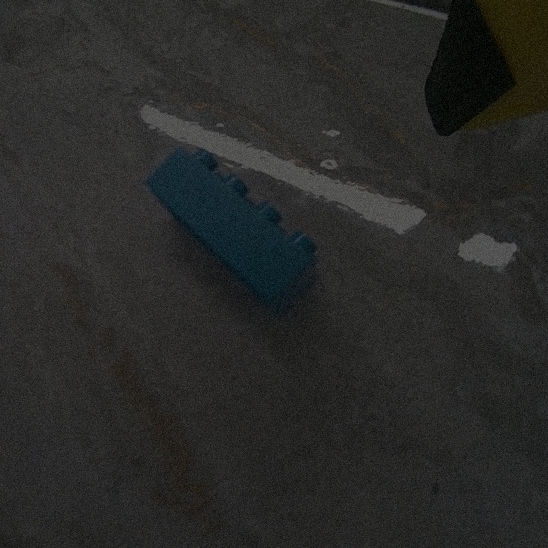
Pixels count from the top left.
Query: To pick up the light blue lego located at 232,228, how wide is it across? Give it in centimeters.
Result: 2.2 cm
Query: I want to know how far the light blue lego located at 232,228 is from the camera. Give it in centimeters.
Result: 14.9 cm
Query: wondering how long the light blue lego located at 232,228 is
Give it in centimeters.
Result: 6.9 cm
